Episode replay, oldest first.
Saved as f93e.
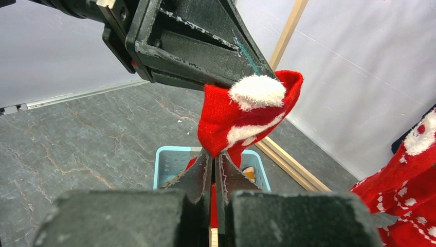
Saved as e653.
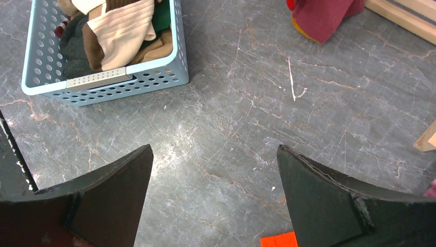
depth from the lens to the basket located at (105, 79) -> ~0.265m.
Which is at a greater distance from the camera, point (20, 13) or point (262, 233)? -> Point (20, 13).
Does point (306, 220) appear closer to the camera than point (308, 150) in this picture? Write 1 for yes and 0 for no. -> 1
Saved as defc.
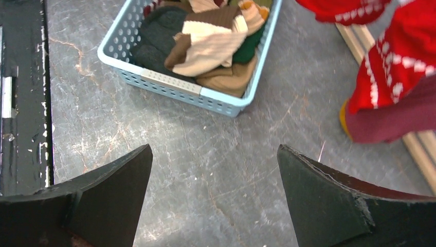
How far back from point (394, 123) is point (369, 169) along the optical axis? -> ~0.071m.
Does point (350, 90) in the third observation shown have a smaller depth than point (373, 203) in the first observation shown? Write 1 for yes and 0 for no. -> 0
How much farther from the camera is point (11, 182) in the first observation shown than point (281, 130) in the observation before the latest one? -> 0.096m.
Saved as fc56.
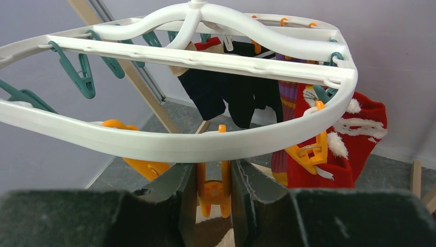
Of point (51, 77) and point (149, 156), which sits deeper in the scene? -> Point (51, 77).
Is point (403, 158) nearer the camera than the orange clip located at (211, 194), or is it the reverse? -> The orange clip located at (211, 194).
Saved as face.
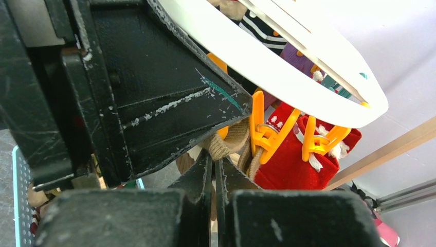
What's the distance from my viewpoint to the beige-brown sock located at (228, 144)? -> ~0.126m.
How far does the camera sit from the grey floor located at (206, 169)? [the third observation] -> ~0.332m.
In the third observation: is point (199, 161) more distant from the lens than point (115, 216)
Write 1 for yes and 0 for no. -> 1
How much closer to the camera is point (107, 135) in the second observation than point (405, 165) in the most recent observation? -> 0.231m.
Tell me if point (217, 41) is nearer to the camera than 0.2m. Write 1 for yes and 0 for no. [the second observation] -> 0
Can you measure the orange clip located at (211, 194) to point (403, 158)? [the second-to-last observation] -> ~0.605m.
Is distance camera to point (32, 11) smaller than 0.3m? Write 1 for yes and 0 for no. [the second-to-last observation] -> 0
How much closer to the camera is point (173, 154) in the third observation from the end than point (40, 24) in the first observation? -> 0.154m.
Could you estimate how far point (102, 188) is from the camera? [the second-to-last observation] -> ~0.791m.
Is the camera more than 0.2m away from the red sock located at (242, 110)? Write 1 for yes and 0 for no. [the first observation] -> 0
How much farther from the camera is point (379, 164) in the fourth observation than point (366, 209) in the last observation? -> 0.506m.
